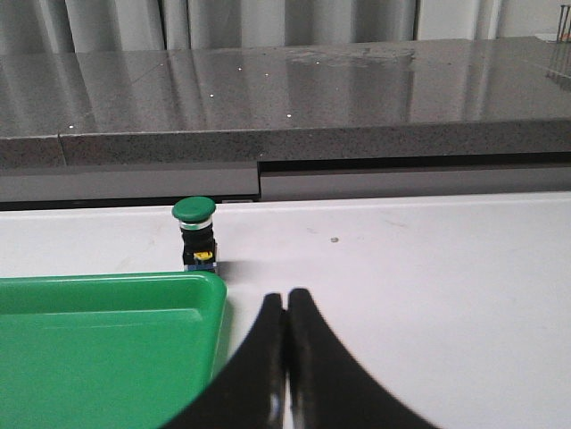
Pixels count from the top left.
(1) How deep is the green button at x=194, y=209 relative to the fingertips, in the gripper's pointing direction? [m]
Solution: 0.264 metres
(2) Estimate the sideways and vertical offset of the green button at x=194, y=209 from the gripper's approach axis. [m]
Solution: 0.083 metres to the left, 0.070 metres down
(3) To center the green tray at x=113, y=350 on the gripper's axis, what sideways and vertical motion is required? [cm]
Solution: 13.7 centimetres to the left, 15.9 centimetres down
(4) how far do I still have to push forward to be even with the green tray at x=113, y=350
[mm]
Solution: 187 millimetres
